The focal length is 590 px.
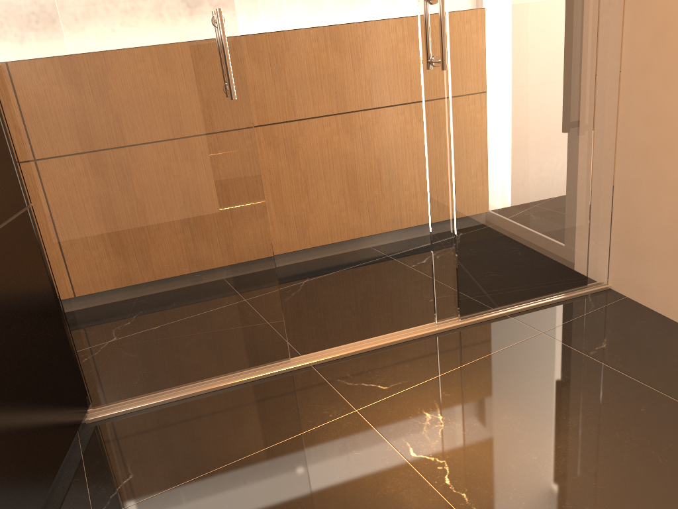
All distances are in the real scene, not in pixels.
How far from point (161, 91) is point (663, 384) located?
222 cm

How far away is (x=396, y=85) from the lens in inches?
146

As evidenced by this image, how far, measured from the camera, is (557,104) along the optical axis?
266cm

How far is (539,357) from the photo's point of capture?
2552 mm

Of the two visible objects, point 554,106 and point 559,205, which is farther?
point 559,205

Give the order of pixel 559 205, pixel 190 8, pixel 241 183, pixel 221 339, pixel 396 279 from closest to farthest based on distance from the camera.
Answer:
pixel 190 8
pixel 241 183
pixel 221 339
pixel 559 205
pixel 396 279

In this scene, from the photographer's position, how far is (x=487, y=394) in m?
2.35

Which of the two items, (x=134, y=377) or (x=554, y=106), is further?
(x=554, y=106)

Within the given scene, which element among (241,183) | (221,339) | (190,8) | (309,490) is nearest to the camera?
(309,490)

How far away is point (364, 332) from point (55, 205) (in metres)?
1.51

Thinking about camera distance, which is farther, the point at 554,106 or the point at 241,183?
the point at 554,106

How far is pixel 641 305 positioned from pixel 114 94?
2.57 m

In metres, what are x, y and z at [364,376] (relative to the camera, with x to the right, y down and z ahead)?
(0.11, 0.53, 2.57)

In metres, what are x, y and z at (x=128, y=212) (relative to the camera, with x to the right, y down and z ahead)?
(-0.82, -0.16, 2.28)

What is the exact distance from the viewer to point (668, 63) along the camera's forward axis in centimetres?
246

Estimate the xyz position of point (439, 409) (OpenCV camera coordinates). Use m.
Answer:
(0.39, 0.60, 2.29)

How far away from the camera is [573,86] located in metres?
2.66

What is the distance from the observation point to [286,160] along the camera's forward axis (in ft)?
12.0

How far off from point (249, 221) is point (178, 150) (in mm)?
402

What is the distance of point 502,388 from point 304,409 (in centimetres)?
80

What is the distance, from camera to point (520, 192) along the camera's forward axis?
108 inches

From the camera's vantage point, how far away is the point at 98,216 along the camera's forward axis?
2.25 m

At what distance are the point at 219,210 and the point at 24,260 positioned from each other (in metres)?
0.73
